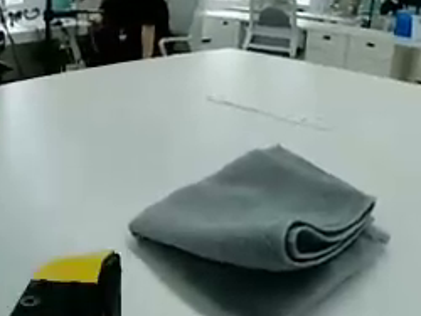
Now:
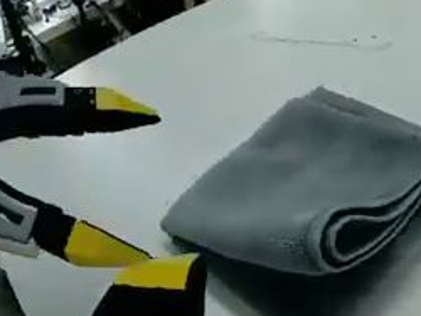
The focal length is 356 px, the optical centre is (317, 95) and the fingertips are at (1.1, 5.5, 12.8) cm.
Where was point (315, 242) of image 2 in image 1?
[280, 240]
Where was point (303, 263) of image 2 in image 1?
[269, 258]
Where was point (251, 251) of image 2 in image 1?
[219, 250]
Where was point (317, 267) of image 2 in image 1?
[281, 261]
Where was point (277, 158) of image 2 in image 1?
[237, 191]
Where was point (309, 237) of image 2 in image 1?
[274, 236]
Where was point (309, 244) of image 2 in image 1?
[274, 241]
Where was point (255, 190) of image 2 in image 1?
[219, 210]
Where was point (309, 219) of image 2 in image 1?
[274, 224]
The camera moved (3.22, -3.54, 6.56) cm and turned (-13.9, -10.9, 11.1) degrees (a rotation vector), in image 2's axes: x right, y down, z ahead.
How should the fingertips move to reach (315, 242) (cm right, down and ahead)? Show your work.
In image 1: (280, 240)
Lens distortion: noticeable, but triangulation still works here
Without the rotation = (280, 240) rotated by (13.9, 10.9, -11.1) degrees = (367, 145)
Parallax in y = 145 - 242 = -97 px
Pixels from centre = 145 - 95 = 50 px
Depth = (focal length · move down - pixels from centre · move ahead) / parallax = (356 · (-3.54) - 50 · 6.56) / (-97) = (-1260.24 - 328) / (-97) = -1588.24 / (-97) = 16.4 cm
Right of the camera ≈ -0.1 cm
Down from the camera ≈ 7.2 cm
From the fingertips = (right, down, depth) - fingertips = (-0.1, 7.2, 16.4) - (1.1, 5.5, 12.8) = (-1.2, 1.7, 3.6) cm
Is that point where the fingertips would close? no
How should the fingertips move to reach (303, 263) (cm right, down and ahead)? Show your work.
In image 1: (269, 258)
Lens distortion: noticeable, but triangulation still works here
Without the rotation = (269, 258) rotated by (13.9, 10.9, -11.1) degrees = (360, 162)
Parallax in y = 162 - 263 = -101 px
Pixels from centre = 162 - 95 = 67 px
Depth = (focal length · move down - pixels from centre · move ahead) / parallax = (356 · (-3.54) - 67 · 6.56) / (-101) = (-1260.24 - 439.52) / (-101) = -1699.76 / (-101) = 16.8 cm
Right of the camera ≈ -0.7 cm
Down from the camera ≈ 8.6 cm
From the fingertips = (right, down, depth) - fingertips = (-0.7, 8.6, 16.8) - (1.1, 5.5, 12.8) = (-1.8, 3.1, 4.0) cm
Is that point where the fingertips would close? no
